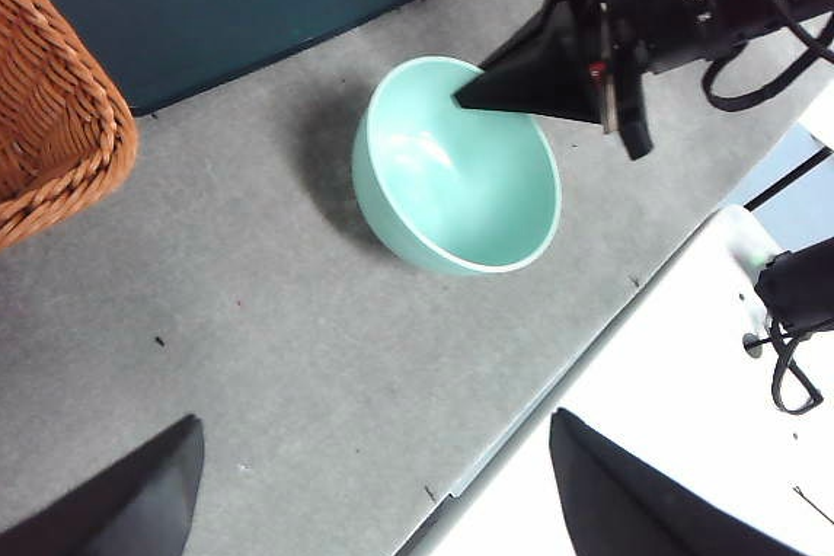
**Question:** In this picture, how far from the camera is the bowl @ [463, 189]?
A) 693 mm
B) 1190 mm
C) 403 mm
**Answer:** C)

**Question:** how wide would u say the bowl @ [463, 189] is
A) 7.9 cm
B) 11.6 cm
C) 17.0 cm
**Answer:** B)

